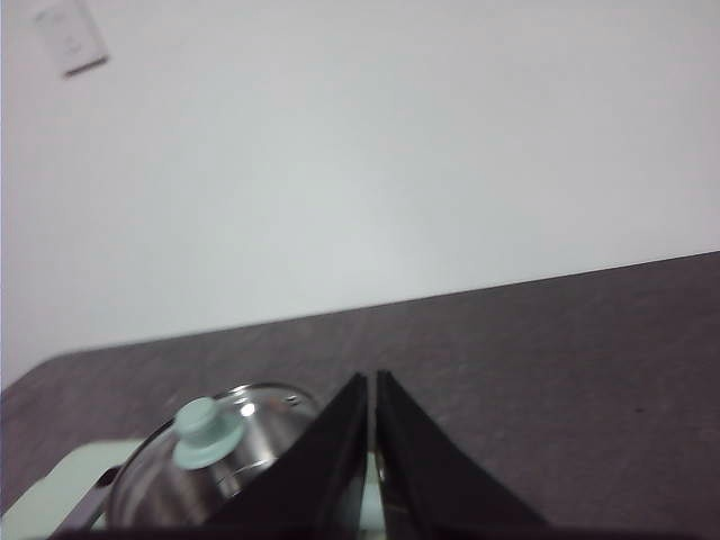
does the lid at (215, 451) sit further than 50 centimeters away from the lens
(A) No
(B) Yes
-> A
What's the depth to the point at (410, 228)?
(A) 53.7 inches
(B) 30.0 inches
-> B
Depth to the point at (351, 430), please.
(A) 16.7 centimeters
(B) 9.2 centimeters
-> B
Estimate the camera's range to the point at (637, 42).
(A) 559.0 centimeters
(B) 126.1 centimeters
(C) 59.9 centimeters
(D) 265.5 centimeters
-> C
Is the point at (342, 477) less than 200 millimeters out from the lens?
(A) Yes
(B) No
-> A
